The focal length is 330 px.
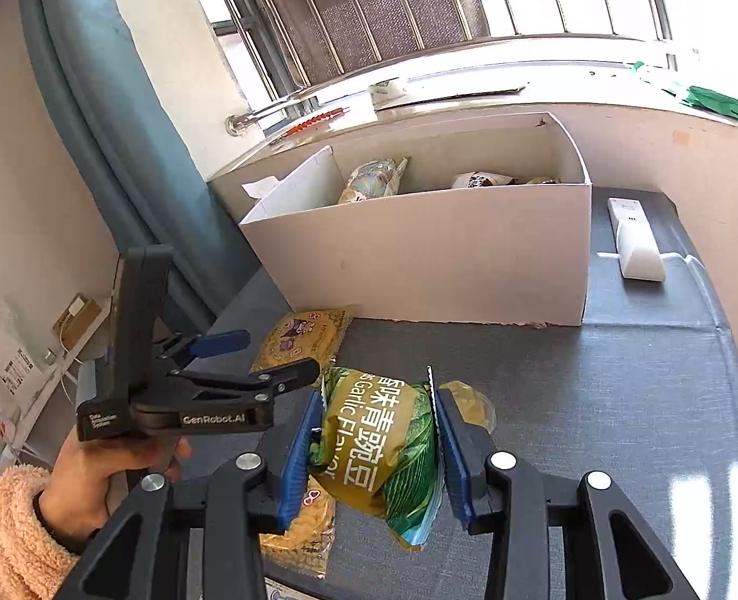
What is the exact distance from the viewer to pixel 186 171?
0.598 m

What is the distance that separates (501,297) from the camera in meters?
0.234

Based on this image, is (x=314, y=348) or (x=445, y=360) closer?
(x=445, y=360)

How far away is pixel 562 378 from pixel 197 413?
9.08 inches

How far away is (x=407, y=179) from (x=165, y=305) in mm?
760

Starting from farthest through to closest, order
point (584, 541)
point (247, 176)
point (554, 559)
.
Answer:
point (247, 176), point (554, 559), point (584, 541)

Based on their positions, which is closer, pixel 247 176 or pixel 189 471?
pixel 189 471

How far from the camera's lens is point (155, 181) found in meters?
0.548

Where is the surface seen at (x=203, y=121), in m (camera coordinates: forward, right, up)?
(0.692, -0.428, 0.467)

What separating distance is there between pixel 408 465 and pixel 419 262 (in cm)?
17.1

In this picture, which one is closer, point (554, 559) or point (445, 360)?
point (554, 559)

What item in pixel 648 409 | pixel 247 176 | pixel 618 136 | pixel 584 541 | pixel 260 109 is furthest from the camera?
pixel 260 109

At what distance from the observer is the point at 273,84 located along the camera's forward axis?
2.941ft

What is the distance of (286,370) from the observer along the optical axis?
0.667ft

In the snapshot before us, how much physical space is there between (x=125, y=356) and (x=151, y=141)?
1.984 feet

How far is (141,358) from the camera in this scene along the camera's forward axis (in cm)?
14.3

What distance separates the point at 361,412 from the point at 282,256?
0.222m

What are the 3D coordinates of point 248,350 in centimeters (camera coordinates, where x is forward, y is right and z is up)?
(34.0, -13.0, -5.4)

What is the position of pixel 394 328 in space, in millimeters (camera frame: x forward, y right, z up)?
(292, 23, -25)

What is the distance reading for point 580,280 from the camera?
0.634 feet

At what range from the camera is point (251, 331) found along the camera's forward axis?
367 mm

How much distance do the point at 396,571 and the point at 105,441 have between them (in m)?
0.180

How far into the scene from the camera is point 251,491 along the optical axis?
0.067 metres
